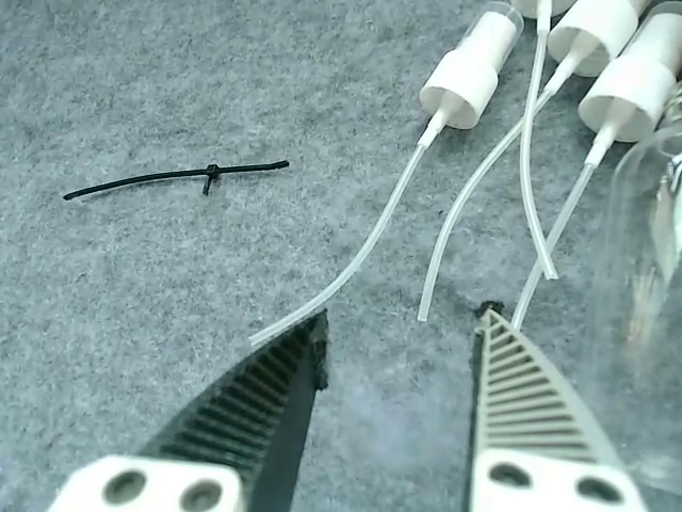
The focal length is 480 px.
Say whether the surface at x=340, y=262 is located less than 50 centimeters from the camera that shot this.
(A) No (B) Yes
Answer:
B
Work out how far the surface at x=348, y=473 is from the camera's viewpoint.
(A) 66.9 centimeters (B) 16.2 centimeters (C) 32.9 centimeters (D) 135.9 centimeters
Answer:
B
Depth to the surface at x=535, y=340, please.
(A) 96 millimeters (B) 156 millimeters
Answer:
B
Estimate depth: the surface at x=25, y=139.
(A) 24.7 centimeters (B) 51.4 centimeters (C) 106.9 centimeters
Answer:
A
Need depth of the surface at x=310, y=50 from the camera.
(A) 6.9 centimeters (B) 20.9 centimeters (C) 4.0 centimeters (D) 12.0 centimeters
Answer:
B
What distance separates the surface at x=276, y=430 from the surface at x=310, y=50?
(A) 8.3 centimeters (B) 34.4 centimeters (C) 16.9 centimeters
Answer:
C
